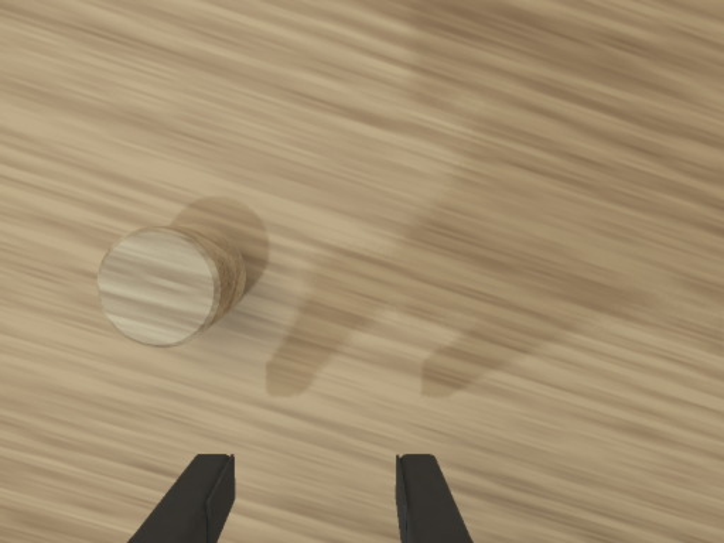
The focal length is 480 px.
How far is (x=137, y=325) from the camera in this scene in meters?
0.119

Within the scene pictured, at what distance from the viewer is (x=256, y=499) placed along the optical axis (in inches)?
6.15

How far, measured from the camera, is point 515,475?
15.6cm

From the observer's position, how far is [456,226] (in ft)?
0.480

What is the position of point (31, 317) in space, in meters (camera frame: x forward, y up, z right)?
(0.148, -0.014, -0.102)

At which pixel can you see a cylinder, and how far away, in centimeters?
(170,283), 11.8 centimeters

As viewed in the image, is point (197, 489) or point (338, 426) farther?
point (338, 426)

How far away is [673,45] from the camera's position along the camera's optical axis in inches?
5.54

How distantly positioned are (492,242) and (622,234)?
4.0 centimetres

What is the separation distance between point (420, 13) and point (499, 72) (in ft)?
0.094

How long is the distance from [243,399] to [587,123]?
0.443 feet

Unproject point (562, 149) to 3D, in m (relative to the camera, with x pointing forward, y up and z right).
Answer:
(0.144, 0.037, 0.060)

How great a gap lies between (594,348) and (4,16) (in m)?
0.202

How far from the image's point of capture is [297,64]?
14.0cm

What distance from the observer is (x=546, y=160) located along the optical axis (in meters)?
0.144

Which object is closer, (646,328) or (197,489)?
(197,489)

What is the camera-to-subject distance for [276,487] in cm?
15.6
